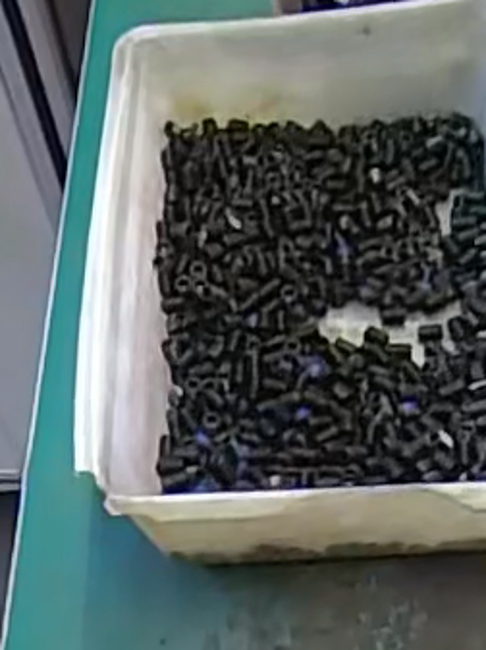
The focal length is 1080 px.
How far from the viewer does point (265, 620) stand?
30.1 cm

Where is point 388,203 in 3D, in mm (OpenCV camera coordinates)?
(51, -42, 378)

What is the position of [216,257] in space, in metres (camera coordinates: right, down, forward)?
(-0.008, -0.022, 0.362)

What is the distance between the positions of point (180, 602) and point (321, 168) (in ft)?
0.55

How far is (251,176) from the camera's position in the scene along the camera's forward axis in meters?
0.39

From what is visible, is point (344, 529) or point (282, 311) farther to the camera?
point (282, 311)

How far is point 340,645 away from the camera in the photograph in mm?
293

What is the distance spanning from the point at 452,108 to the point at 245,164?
0.08 metres

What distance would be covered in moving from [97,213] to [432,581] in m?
0.15

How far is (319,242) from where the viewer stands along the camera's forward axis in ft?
1.22

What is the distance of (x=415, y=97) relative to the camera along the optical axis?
1.323ft

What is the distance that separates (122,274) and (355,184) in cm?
10.3

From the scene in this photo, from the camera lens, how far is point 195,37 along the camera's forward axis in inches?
15.44

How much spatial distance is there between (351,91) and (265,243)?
0.249ft

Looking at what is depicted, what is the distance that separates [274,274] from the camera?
0.36m

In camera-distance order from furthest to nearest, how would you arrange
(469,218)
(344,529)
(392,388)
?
1. (469,218)
2. (392,388)
3. (344,529)

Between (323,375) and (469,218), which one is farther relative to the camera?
(469,218)

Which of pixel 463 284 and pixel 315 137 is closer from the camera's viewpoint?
pixel 463 284

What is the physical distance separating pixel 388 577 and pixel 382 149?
0.16 metres

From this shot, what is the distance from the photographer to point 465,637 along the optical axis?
28.9cm

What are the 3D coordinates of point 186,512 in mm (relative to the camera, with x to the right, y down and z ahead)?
(-14, 47, 266)

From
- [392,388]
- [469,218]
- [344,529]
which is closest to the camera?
[344,529]

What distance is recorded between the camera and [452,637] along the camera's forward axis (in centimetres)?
29.0
